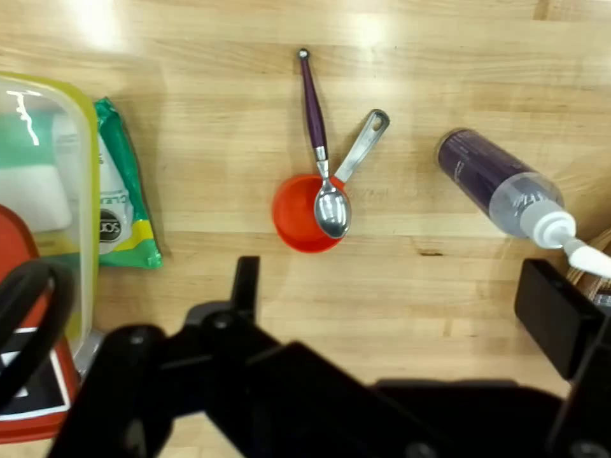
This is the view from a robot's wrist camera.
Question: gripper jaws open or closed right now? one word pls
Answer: Open

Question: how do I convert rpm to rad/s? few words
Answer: Multiply by 2π/60 (about 0.105)

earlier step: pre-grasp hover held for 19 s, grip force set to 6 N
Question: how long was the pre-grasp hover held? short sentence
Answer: The pre-grasp hover was held for 19 s.

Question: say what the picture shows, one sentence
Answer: A wooden surface seen past a black gripper, with a purple-handled spoon and a metal utensil at a small red cup, a dark-labelled bottle with a white top on the right, and a green packet and a clear container on the left.

Question: Please compare the spot at (610, 270) and the table at pixel (203, 126) and say which is nearer to the camera.
Answer: the spot at (610, 270)

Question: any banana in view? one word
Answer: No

